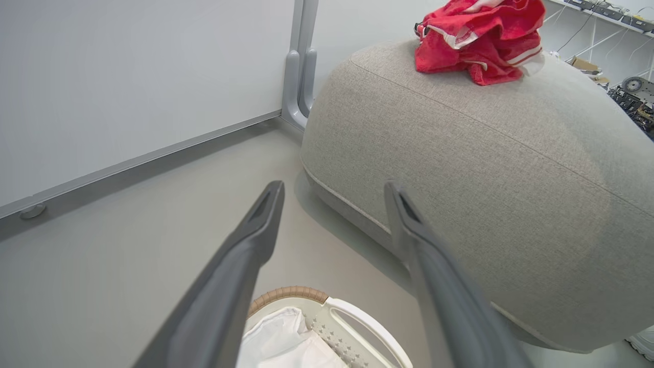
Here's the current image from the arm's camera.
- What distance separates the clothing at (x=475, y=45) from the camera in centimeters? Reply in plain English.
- About 31 cm.
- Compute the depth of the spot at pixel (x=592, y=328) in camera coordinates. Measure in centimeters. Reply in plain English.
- It's about 29 cm away.
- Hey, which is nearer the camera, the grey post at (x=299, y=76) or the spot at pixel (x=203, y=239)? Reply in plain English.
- The spot at pixel (x=203, y=239), it seems.
